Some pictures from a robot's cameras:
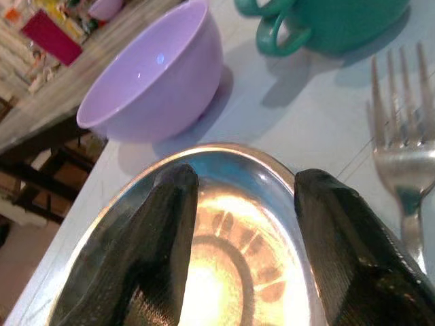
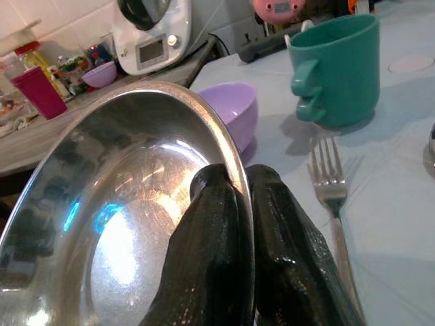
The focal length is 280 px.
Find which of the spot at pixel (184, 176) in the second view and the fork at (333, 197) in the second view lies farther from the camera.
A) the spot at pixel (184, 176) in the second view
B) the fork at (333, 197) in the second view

B) the fork at (333, 197) in the second view

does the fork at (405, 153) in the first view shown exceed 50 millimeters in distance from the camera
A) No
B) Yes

B) Yes

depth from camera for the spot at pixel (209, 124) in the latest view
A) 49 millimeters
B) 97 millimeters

B) 97 millimeters

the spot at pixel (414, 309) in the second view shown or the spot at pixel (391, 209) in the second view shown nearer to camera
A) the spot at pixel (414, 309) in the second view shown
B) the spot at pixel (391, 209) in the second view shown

A) the spot at pixel (414, 309) in the second view shown

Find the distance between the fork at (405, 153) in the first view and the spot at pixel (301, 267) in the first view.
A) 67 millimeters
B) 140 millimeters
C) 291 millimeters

A) 67 millimeters

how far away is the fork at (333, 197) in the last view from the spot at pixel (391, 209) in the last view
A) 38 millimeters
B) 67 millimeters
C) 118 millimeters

A) 38 millimeters

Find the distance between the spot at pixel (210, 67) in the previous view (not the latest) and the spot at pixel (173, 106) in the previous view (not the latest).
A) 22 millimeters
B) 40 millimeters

B) 40 millimeters

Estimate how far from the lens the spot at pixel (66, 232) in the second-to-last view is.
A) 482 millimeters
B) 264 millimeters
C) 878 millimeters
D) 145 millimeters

B) 264 millimeters

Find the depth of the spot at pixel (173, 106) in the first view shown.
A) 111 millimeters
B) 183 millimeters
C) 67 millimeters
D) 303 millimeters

B) 183 millimeters

